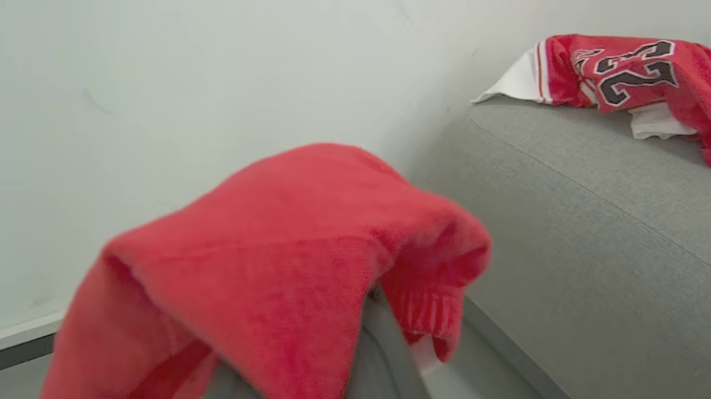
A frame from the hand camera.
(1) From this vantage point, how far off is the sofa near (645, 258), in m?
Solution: 0.482 m
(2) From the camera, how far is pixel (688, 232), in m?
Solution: 0.474 m
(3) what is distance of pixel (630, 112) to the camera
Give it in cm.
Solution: 60.9 cm
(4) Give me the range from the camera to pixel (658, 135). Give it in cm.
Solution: 56.4 cm
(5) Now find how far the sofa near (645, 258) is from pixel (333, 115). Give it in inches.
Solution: 16.9 in
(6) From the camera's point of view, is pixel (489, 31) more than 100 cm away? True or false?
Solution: False
